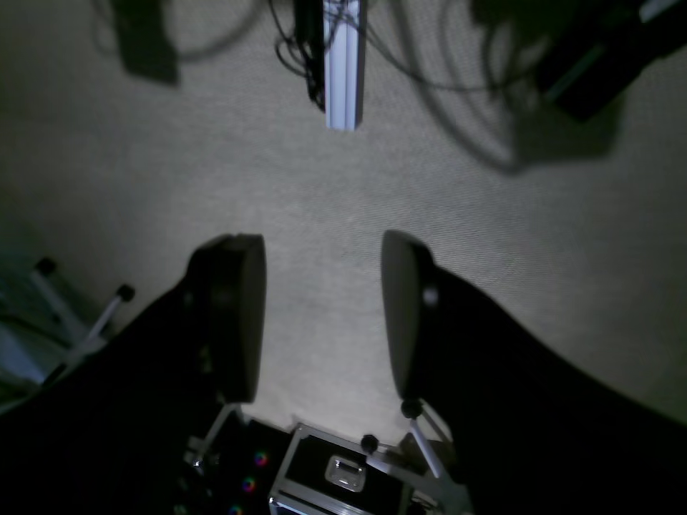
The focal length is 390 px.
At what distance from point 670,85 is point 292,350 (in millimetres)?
425

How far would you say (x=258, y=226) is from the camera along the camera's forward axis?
385mm

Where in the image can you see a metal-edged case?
(336, 475)

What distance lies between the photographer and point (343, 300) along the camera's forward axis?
1.356 feet

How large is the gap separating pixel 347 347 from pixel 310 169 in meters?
0.23

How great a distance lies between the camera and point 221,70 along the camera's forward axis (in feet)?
0.99

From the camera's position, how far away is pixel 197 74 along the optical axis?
310mm

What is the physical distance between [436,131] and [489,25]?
6.9 centimetres

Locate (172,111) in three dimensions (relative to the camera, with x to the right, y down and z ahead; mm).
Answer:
(-151, -128, 337)

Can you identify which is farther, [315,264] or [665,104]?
[315,264]

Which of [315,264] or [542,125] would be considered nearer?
[542,125]

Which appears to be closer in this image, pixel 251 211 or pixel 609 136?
pixel 609 136

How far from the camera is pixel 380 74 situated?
27.0 cm

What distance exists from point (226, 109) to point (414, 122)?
15.5cm

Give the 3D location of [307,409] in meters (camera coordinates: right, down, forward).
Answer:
(-0.054, 0.225, 0.578)

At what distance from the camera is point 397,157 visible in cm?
30.1

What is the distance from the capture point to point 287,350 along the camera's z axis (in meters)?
0.50

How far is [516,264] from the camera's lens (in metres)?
0.32
